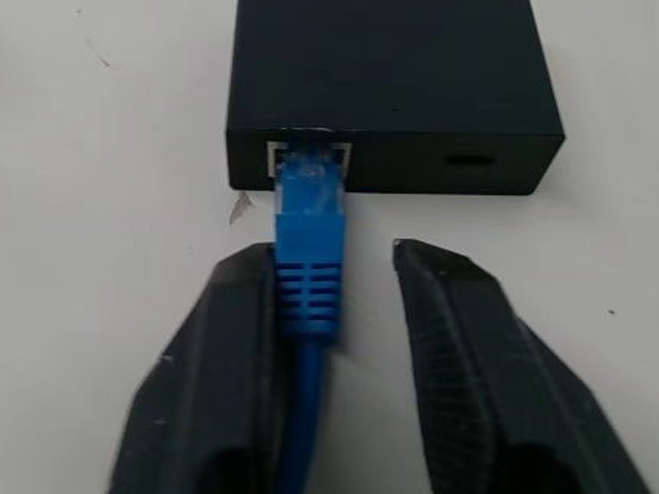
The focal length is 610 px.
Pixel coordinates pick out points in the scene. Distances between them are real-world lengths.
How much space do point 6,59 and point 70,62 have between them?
1.4 centimetres

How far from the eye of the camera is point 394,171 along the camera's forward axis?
11.0 cm

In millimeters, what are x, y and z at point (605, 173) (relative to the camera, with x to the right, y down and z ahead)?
(54, -15, 123)

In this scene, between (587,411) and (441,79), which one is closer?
(587,411)

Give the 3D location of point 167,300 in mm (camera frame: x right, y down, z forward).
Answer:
(-28, 9, 103)

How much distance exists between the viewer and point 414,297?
0.090m

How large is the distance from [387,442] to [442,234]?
39mm

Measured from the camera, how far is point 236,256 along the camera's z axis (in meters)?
0.086

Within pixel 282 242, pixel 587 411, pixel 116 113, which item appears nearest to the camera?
pixel 587 411

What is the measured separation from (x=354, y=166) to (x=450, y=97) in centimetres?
2.0

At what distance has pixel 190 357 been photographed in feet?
0.220

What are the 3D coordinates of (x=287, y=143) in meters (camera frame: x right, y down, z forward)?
(-0.007, -0.018, 0.102)

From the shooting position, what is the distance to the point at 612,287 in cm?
11.3

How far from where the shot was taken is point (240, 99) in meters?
0.101

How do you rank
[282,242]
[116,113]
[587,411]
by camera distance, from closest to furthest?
[587,411] < [282,242] < [116,113]

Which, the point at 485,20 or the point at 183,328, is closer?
the point at 183,328

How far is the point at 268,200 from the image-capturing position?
114 mm

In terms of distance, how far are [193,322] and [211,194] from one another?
0.046 metres

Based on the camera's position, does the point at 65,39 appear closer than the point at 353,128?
No

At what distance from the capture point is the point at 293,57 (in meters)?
0.105

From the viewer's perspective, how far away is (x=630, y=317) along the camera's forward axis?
0.112 m

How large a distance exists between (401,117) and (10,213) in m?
0.074

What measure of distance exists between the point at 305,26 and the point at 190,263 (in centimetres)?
4.8
